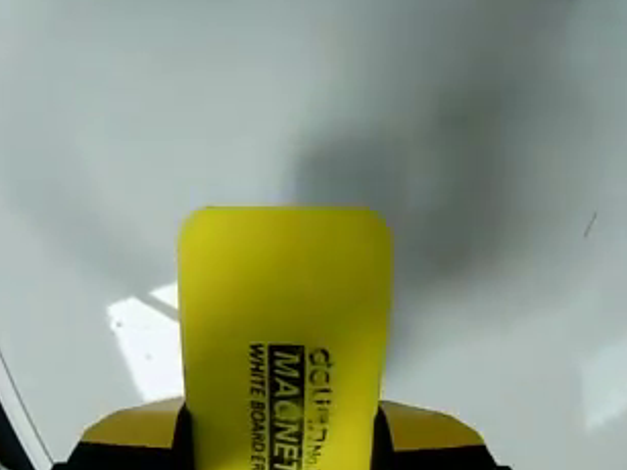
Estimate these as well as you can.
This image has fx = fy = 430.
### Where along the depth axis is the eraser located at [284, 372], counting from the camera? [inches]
around 3.6 in

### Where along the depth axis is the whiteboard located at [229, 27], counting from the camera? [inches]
around 7.2 in

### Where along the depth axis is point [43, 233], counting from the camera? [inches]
around 7.3 in

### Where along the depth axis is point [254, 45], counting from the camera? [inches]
around 7.2 in

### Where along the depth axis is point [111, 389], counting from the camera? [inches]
around 7.6 in

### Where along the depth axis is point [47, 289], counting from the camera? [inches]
around 7.4 in

